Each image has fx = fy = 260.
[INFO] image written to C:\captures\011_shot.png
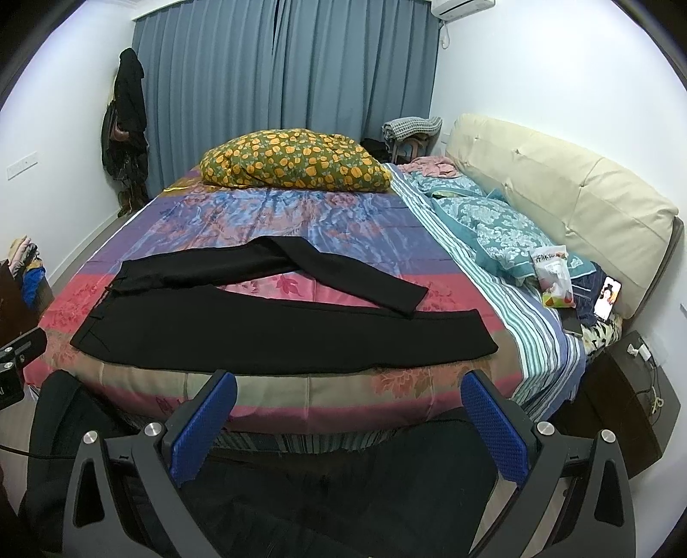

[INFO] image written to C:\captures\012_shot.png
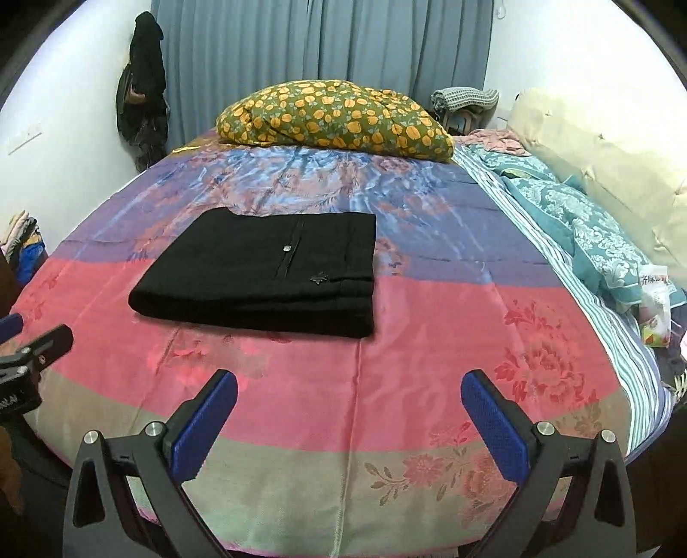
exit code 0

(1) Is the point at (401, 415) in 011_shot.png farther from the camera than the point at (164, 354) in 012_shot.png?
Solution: Yep
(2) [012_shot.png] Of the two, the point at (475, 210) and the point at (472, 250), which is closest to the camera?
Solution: The point at (472, 250)
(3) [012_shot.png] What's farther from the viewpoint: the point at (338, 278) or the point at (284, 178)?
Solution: The point at (284, 178)
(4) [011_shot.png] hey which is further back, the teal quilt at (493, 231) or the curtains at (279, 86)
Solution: The curtains
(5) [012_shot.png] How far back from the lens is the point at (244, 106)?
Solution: 0.812 meters
